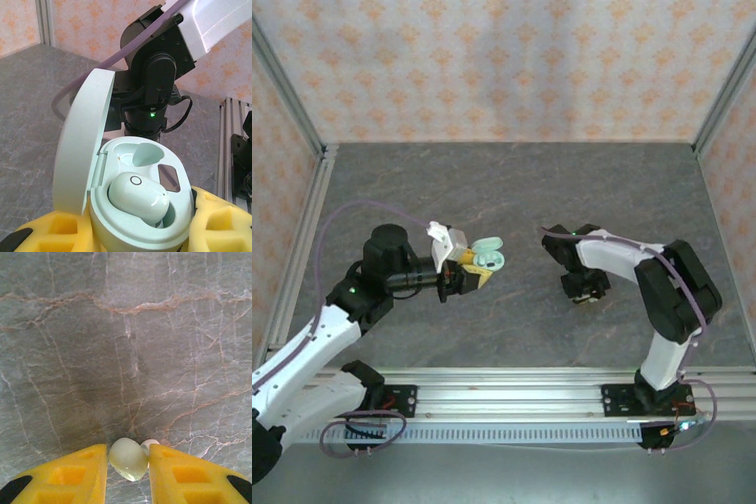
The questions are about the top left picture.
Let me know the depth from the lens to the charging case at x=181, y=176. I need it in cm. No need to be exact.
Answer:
9 cm.
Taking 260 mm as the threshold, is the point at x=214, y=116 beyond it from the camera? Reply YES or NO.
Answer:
YES.
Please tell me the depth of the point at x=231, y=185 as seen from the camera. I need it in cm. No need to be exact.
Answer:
42 cm.
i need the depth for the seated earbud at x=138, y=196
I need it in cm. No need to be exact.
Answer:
7 cm.
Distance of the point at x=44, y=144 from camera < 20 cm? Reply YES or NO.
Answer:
NO.
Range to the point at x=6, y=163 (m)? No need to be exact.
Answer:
0.39 m.
